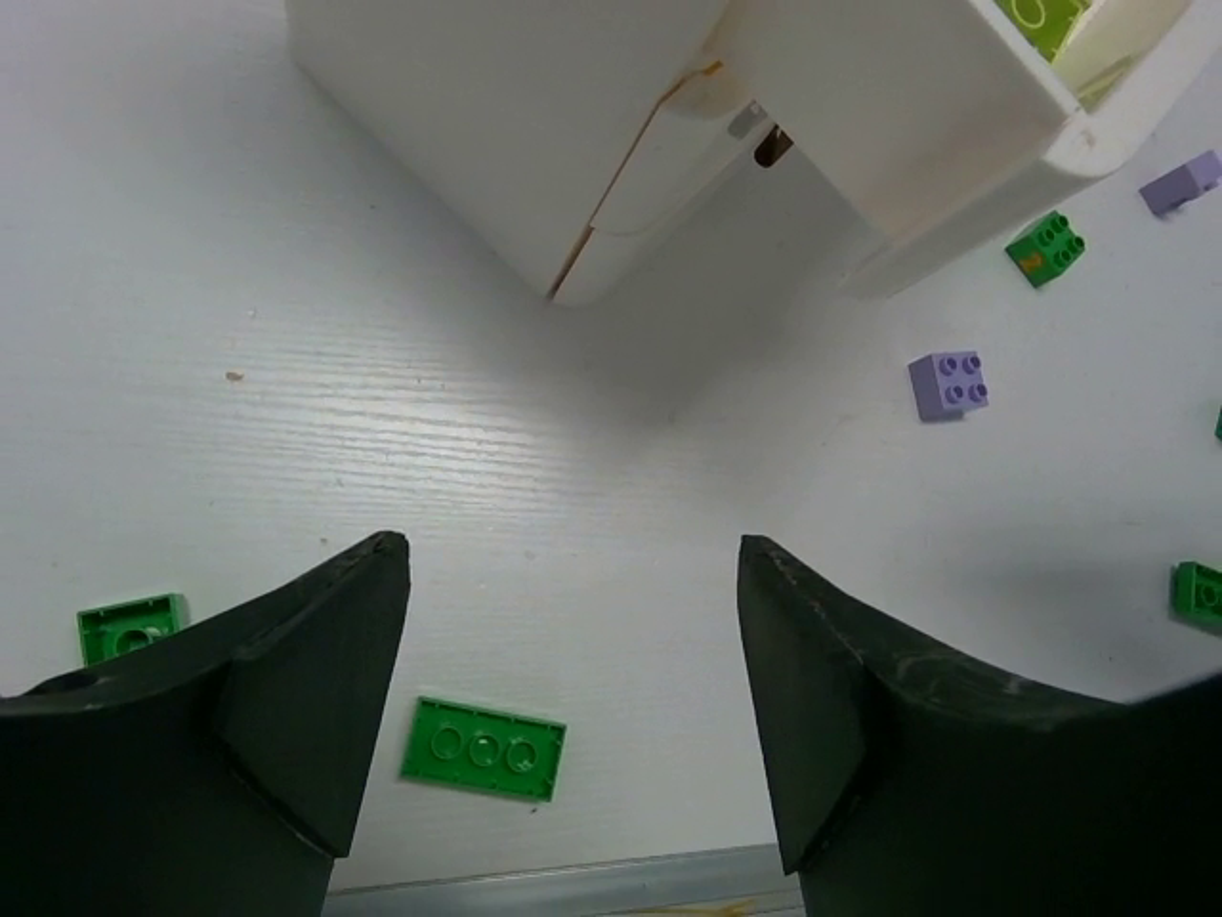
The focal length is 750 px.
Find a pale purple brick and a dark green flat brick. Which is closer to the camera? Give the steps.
Pale purple brick: pixel (949, 383), depth ≈ 40.5 cm
Dark green flat brick: pixel (487, 747), depth ≈ 31.3 cm
Comparison: 31.3 < 40.5
Closer to the camera: dark green flat brick
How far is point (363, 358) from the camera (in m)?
0.335
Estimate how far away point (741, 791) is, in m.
0.348
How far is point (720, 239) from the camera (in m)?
0.402
